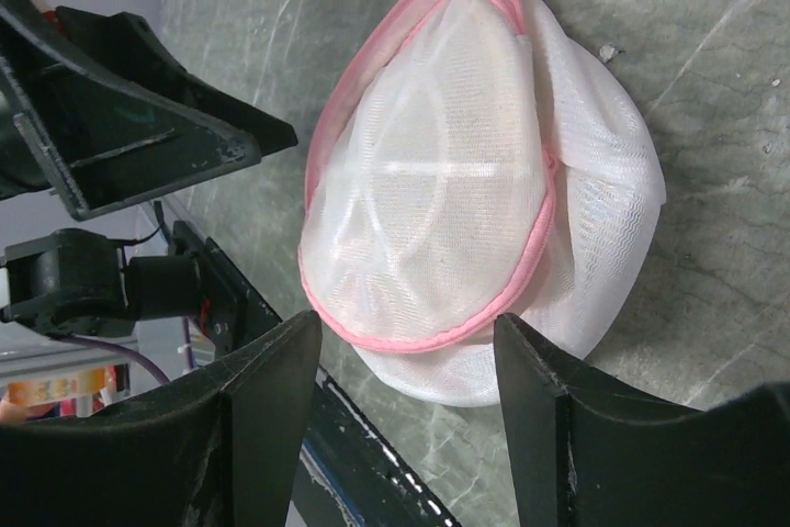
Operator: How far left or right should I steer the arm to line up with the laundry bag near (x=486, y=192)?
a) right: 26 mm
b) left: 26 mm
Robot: a
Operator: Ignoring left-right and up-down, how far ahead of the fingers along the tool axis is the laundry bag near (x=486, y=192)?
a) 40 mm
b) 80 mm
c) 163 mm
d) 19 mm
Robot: a
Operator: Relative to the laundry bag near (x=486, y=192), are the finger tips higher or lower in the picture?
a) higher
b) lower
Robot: b
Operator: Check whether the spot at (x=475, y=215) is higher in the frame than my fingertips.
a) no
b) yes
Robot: b
